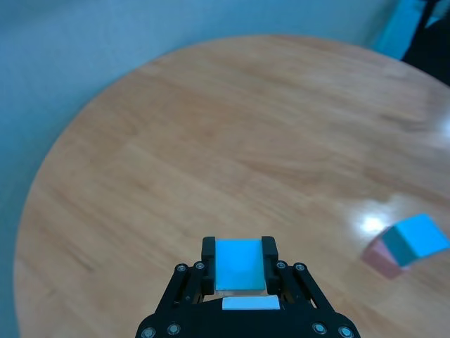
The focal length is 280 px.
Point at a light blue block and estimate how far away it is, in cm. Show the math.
Pixel: (415, 239)
Endpoints: (406, 219), (423, 257)
Size in pixels = sqrt((423 - 406)^2 + (257 - 219)^2) = 42 px
Actual size ≈ 3.1 cm
Distance = focal length * actual size / size in pixels = 280 * 3.1 / 42 = 20.7 cm
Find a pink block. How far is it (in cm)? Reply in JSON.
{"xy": [377, 256], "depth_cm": 24.5}
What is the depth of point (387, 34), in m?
1.199
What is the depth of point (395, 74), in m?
0.417
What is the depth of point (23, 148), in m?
0.418
